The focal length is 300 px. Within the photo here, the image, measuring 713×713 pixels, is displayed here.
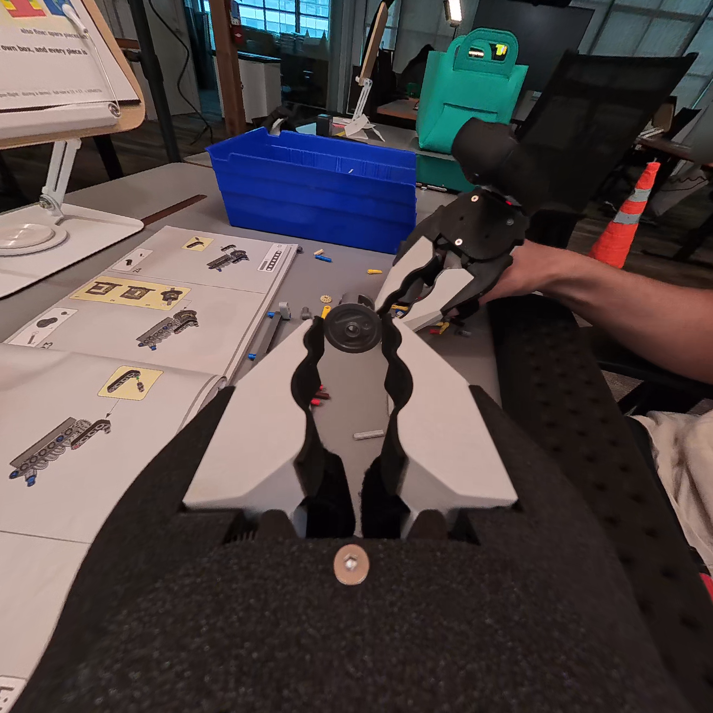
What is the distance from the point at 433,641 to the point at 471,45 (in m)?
1.372

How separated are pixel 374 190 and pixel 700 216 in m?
5.377

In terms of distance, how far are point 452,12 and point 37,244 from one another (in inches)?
248.43

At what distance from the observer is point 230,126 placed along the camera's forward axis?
3655 millimetres

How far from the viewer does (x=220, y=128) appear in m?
4.096

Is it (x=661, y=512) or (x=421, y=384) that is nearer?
(x=421, y=384)

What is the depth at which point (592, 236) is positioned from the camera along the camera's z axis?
2.867 metres

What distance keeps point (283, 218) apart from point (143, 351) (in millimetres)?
283

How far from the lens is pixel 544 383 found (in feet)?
0.877

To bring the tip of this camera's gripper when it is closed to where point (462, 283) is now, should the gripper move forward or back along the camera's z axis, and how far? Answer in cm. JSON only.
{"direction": "forward", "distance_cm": 11.2}

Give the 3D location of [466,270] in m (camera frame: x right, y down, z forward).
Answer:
(0.098, -0.076, 0.266)

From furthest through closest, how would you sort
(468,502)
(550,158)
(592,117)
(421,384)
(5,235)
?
(550,158), (592,117), (5,235), (421,384), (468,502)

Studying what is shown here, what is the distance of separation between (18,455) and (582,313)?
1.628 feet

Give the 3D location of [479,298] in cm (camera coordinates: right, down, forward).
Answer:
(12.0, -5.7, 29.1)

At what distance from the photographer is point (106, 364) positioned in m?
0.235

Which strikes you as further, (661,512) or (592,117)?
(592,117)

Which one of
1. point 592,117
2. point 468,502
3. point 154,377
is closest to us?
point 468,502

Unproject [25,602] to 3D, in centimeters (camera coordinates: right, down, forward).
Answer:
(-15.6, 11.6, 14.1)

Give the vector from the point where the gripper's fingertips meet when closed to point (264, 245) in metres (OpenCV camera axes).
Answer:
(-0.132, -0.145, 0.276)

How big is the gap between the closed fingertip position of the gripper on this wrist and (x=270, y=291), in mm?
228

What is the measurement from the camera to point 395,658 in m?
0.040

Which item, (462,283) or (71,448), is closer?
(71,448)

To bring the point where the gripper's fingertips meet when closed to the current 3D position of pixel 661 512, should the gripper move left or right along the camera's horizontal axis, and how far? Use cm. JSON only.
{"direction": "right", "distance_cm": 19.8}

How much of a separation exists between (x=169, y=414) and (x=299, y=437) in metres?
0.174

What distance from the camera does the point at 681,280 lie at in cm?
231.7

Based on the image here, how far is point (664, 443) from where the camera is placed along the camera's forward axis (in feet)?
1.014

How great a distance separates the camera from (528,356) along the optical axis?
0.292 m
